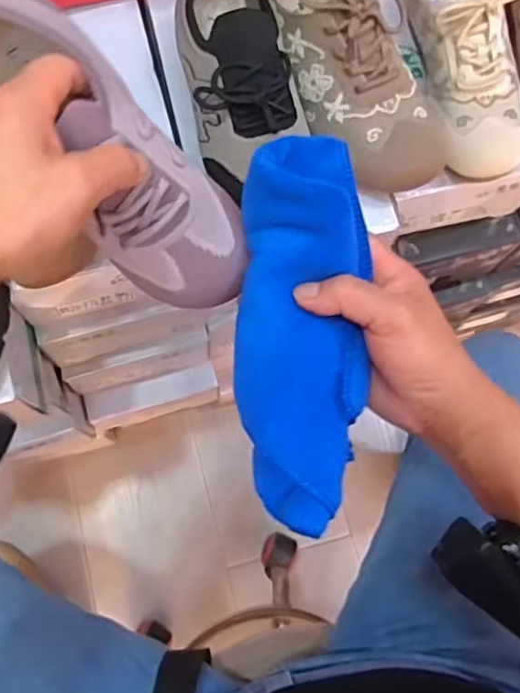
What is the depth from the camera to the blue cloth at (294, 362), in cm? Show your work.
Edge pixels: (309, 136), (301, 536)
Actual size across the line of sight ≈ 22.6 cm
Size in pixels = √((309 − 301)² + (536 − 136)²) = 400 px
Focal length ≈ 630 px
Distance = focal length × actual size / size in pixels = 630 × 22.6 / 400 = 35.6 cm
